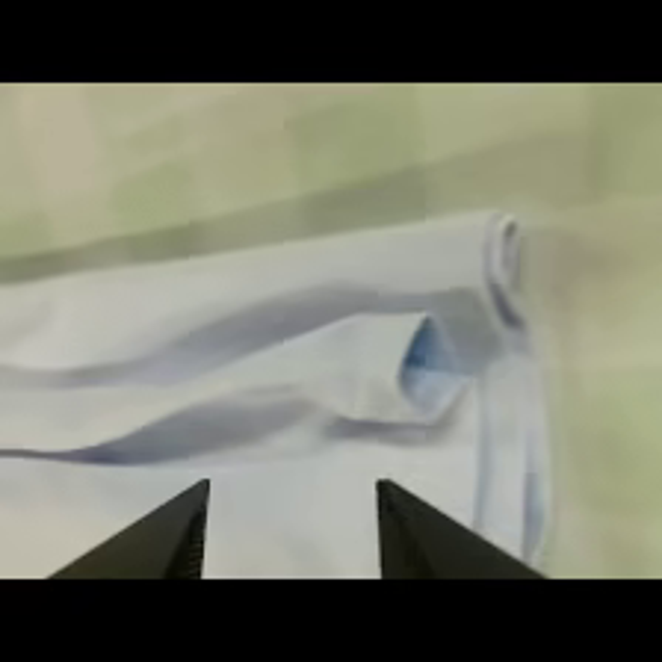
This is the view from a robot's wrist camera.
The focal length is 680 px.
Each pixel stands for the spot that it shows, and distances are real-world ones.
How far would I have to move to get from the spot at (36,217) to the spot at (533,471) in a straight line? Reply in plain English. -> roughly 0.214 m
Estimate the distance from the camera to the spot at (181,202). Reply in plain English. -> Roughly 0.233 m.
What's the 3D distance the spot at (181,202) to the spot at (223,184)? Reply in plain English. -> ~0.020 m
